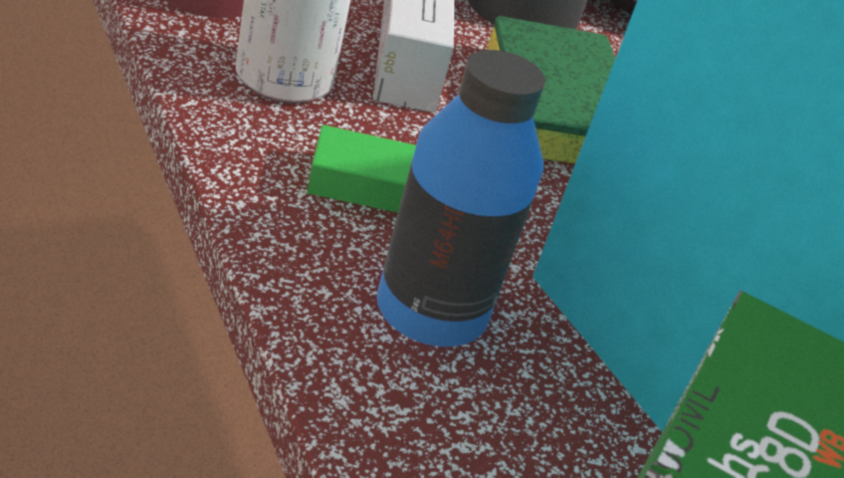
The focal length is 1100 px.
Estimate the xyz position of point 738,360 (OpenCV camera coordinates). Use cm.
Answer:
(8.1, 3.1, 28.1)

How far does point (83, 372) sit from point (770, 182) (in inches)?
49.12

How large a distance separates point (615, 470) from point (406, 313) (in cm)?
10.5

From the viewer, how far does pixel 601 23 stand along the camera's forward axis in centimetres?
73.2

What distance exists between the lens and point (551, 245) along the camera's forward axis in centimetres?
49.4

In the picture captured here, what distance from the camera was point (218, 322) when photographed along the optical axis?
159.7cm

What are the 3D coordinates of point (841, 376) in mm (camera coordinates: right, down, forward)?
(109, 36, 286)

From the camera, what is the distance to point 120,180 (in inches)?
70.56

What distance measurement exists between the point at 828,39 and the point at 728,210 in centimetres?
7.5

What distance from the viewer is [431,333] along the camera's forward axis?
1.497 ft

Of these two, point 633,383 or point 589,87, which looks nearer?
point 633,383

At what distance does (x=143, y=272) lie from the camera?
164.2 cm

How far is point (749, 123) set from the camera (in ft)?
1.261

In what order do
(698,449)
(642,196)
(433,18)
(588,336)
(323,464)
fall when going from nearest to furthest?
1. (698,449)
2. (323,464)
3. (642,196)
4. (588,336)
5. (433,18)

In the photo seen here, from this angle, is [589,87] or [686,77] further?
[589,87]

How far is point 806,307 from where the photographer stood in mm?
377

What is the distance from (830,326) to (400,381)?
0.541 ft
